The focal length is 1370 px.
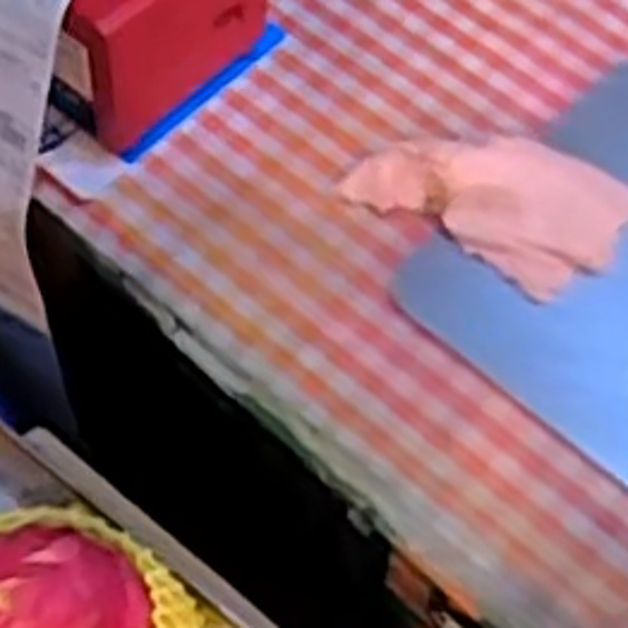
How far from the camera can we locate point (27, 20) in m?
0.710

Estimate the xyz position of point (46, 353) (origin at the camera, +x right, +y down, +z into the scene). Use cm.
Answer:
(-17.2, 2.5, 88.8)

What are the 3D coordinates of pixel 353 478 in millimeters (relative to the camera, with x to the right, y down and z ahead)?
(20, 83, 709)

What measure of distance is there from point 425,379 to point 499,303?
6.2 cm

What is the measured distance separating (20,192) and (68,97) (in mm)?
62

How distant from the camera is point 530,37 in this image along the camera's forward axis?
85.5cm

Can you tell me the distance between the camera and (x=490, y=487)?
687 millimetres

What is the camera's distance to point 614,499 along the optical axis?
684 millimetres

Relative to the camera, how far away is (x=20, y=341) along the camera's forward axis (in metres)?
0.893

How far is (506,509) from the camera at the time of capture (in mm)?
679

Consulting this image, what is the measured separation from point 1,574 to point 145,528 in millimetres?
244

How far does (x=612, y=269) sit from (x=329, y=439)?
0.183 metres

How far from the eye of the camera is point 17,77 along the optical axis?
2.381 feet

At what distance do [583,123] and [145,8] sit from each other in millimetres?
273

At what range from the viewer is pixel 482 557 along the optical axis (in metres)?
0.665

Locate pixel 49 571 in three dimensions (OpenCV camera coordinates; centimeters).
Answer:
(-11.8, 11.4, 62.7)

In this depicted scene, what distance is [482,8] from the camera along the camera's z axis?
86.3 cm
